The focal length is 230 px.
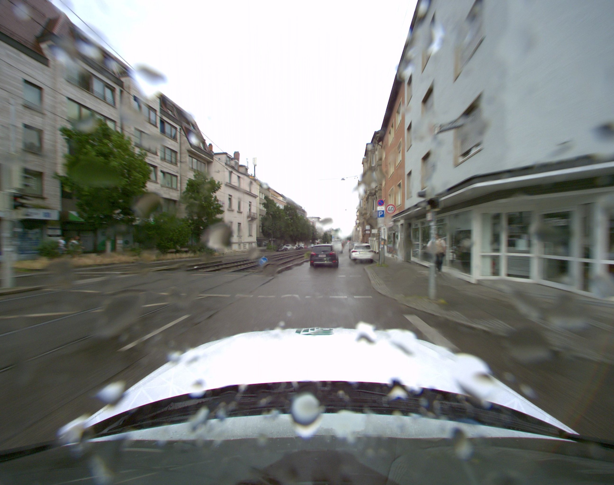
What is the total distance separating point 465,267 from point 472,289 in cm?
221

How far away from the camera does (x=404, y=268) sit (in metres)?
11.1

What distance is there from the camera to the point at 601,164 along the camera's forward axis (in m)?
4.15

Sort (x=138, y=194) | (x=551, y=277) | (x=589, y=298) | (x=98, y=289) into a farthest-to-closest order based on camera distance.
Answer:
1. (x=138, y=194)
2. (x=98, y=289)
3. (x=551, y=277)
4. (x=589, y=298)

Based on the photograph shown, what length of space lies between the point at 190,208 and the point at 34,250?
43.8ft

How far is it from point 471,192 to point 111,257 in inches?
929

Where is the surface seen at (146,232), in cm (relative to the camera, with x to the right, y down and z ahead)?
(-1491, -78, 2077)

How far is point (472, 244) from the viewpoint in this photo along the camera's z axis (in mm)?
7136

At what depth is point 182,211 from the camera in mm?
31039

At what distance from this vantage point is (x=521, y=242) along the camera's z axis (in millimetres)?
6672

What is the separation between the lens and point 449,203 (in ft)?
27.5

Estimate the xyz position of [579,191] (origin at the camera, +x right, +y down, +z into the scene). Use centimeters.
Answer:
(572, -103, 490)

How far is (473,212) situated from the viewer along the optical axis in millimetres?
7171

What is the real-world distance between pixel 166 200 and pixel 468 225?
32552mm

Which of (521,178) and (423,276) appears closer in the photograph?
(521,178)

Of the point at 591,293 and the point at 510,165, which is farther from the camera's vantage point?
the point at 510,165

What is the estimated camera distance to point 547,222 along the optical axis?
6.00 m

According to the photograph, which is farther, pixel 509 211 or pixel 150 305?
pixel 509 211

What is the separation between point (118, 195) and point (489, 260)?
21632 mm

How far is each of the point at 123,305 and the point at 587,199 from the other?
11.3 m

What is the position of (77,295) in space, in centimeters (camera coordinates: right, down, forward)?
(-742, 170, 728)

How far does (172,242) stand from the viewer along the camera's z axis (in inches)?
900

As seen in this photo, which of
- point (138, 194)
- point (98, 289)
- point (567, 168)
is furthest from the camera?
point (138, 194)
